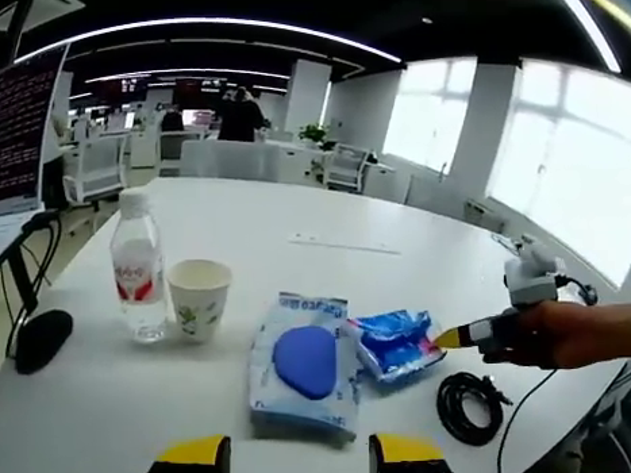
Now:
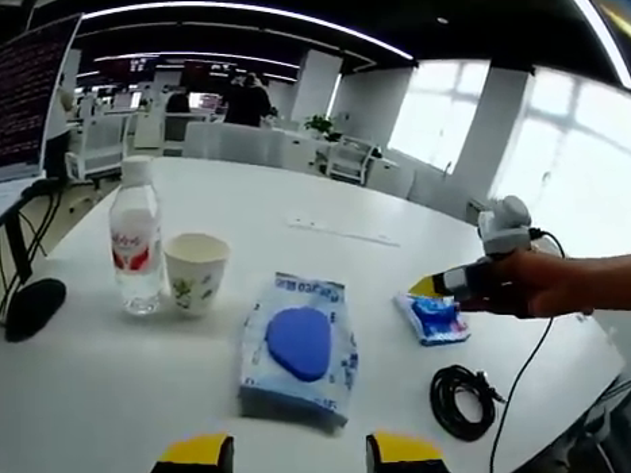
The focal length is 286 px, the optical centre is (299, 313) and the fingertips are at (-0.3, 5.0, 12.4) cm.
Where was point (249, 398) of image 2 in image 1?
[259, 421]
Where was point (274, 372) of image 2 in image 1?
[283, 393]
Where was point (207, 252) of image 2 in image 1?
[210, 279]
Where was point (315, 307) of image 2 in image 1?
[320, 324]
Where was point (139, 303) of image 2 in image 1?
[147, 331]
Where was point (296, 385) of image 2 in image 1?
[304, 404]
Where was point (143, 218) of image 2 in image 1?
[145, 248]
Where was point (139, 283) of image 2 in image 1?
[145, 312]
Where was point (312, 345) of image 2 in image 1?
[319, 363]
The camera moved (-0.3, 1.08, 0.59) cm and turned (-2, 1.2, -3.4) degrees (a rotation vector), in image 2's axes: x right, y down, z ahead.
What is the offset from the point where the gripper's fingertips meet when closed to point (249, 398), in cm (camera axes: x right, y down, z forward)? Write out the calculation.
Same point in image 1: (259, 421)
Lens distortion: small
With the camera's turn undone = (259, 421) rotated by (2, -1.2, 3.4) degrees = (247, 407)
Shift in y = 407 - 398 = 9 px, too small to triangulate
Depth ≈ 25.8 cm
Right of the camera ≈ -4.8 cm
Down from the camera ≈ 8.0 cm
Offset = (right, down, depth) - fingertips = (-4.8, 8.0, 25.8) - (-0.3, 5.0, 12.4) = (-4.5, 3.0, 13.4) cm
Between the fingers? no
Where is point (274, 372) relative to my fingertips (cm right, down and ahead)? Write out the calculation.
Same point in image 1: (283, 393)
Lens distortion: small
With the camera's turn undone = (283, 393) rotated by (2, -1.2, 3.4) degrees = (273, 381)
Shift in y = 381 - 372 = 9 px, too small to triangulate
Depth ≈ 28.0 cm
Right of the camera = (x - centre x) · depth / focal length = (274 - 299) · 28.0 / 286 = -2.4 cm
Down from the camera = (y - centre y) · depth / focal length = (372 - 313) · 28.0 / 286 = 5.8 cm
Offset = (right, down, depth) - fingertips = (-2.4, 5.8, 28.0) - (-0.3, 5.0, 12.4) = (-2.1, 0.8, 15.6) cm
Between the fingers? no
